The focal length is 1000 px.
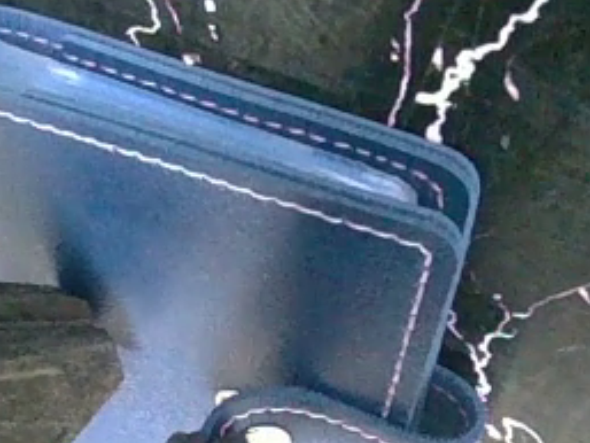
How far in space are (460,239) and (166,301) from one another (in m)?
0.05

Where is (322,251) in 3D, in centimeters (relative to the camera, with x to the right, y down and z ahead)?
(0.3, 0.4, 12.6)

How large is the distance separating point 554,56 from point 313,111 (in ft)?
0.10

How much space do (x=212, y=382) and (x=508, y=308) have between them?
4.7cm

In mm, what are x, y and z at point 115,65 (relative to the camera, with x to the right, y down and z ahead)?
(-24, -20, 132)

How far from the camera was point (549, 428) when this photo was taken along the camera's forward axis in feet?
0.48

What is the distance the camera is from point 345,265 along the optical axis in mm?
126

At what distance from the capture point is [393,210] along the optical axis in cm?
12.0

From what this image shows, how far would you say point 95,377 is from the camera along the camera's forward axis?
144 mm

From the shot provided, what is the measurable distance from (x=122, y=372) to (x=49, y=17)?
0.177ft

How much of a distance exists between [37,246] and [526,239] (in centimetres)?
7.1

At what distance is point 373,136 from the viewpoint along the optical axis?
123mm

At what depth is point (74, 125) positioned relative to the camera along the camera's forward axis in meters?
0.13

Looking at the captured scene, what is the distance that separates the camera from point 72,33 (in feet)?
0.44

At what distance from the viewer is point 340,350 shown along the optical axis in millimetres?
136

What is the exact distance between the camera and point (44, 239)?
0.15m

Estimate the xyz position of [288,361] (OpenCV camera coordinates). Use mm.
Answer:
(-1, 20, 142)
